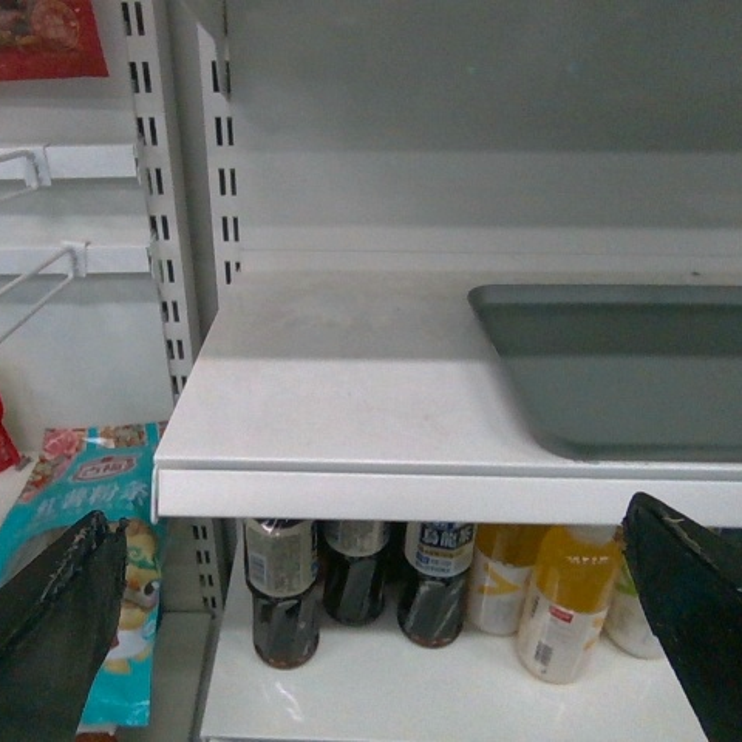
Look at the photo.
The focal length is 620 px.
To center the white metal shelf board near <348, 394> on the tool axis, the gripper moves 25 millimetres right and 164 millimetres down.
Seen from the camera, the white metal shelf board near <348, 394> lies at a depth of 440 millimetres.
